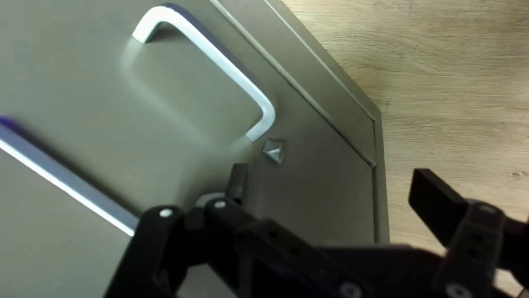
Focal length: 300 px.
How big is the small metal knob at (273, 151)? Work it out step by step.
Real size ≈ 1.6 cm
Edges: (262, 149), (283, 153)
Size in the image = √((283 − 262)² + (153 − 149)²) = 21 px
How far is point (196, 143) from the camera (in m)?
0.171
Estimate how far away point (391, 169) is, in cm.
46.3
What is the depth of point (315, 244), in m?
0.196
